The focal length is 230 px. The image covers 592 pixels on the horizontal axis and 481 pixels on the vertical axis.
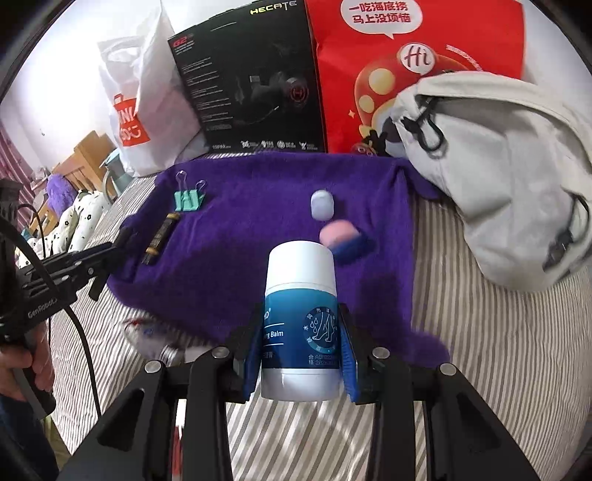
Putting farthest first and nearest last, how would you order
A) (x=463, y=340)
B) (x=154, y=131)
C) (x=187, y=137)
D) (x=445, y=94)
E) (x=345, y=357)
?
(x=187, y=137) > (x=154, y=131) > (x=463, y=340) > (x=445, y=94) > (x=345, y=357)

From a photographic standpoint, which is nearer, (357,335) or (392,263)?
(357,335)

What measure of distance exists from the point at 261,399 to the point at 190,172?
0.996 ft

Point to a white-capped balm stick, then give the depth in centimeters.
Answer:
[300,318], 9.0 centimeters

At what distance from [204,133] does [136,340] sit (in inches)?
12.92

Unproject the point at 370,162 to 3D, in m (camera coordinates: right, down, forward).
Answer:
(0.076, -0.097, 0.225)

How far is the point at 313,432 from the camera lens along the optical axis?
130 millimetres

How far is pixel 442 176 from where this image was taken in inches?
5.51

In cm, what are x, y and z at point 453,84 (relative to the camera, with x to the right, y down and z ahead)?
(10.4, -11.4, 9.7)

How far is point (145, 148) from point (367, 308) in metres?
0.406

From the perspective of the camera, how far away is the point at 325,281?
10.2 cm

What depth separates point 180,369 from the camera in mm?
69

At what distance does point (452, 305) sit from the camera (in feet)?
0.539

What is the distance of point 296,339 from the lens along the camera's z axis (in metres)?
0.086

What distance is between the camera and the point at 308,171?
9.96 inches

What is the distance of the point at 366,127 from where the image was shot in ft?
0.715

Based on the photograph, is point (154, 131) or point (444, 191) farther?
point (154, 131)

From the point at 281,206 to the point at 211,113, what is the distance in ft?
0.665
